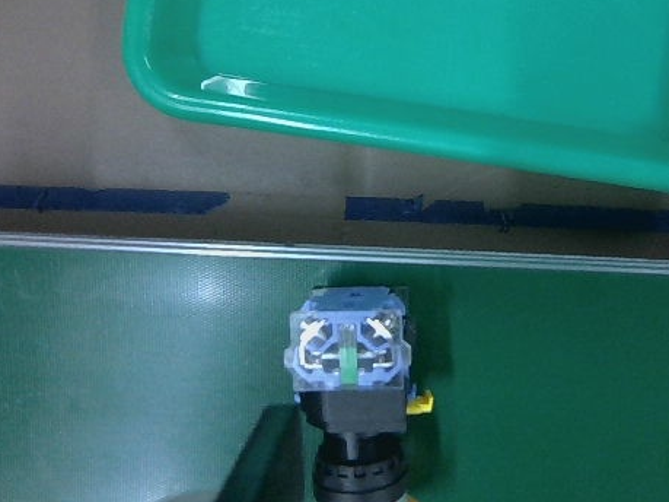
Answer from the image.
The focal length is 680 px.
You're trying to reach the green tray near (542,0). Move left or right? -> right
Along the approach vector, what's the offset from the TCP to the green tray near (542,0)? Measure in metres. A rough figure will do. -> 0.13 m
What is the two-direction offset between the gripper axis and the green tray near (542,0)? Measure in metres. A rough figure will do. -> right by 0.03 m, up by 0.12 m
